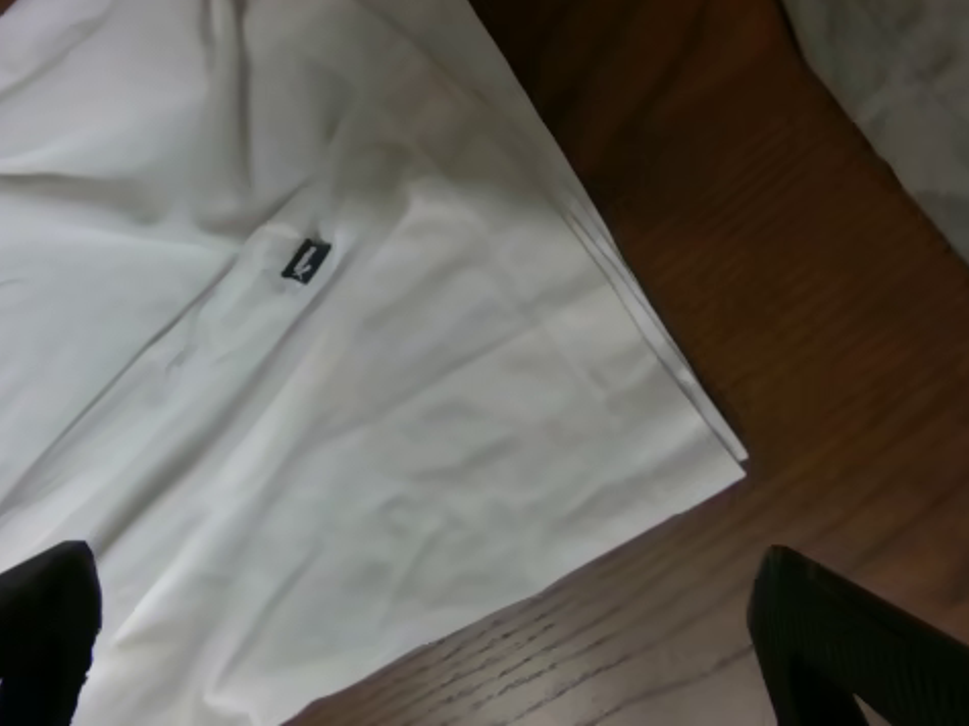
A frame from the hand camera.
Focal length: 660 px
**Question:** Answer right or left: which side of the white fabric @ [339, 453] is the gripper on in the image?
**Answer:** right

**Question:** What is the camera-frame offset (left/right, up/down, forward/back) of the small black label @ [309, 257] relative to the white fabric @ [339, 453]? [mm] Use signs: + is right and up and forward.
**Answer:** (-12, 73, 1)

